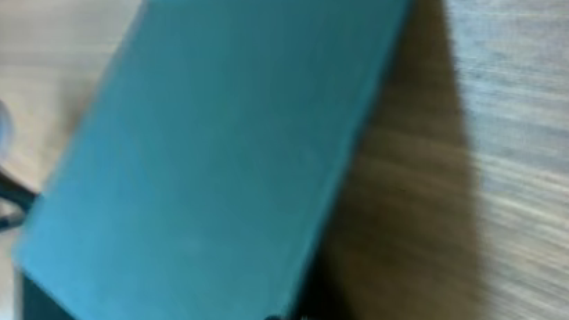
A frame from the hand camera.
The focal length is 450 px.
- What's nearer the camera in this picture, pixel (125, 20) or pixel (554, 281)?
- Pixel (554, 281) is nearer the lens.
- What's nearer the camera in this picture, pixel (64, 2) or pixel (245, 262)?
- Pixel (245, 262) is nearer the lens.
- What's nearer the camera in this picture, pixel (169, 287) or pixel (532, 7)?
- Pixel (532, 7) is nearer the lens.
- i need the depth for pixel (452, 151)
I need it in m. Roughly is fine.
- 0.16 metres.
